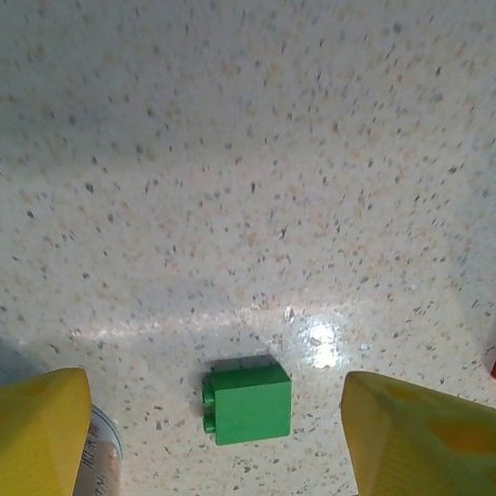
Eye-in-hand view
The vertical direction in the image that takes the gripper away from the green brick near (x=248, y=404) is up.
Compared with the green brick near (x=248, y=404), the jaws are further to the left in the image.
